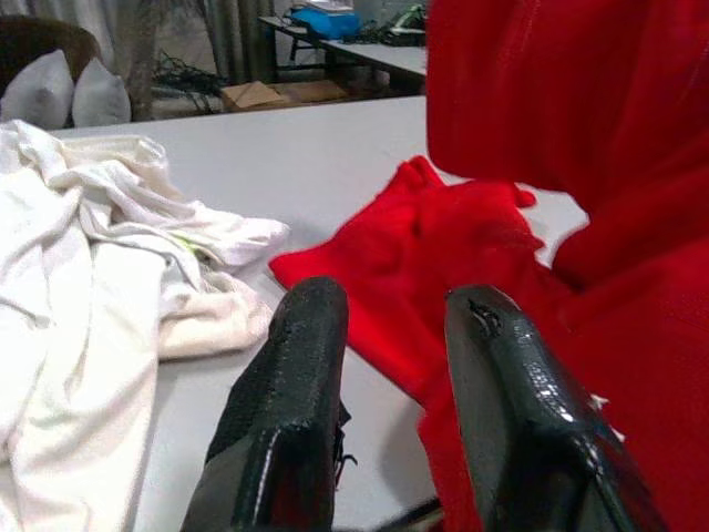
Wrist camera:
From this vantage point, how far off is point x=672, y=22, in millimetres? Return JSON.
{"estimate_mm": 166}
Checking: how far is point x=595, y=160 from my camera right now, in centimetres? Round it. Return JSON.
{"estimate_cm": 21}
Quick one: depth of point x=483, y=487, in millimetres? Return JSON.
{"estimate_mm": 72}
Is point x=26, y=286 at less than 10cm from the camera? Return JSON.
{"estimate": false}
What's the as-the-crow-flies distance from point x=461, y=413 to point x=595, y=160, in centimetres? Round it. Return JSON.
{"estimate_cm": 18}
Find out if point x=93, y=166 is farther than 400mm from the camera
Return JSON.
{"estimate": false}
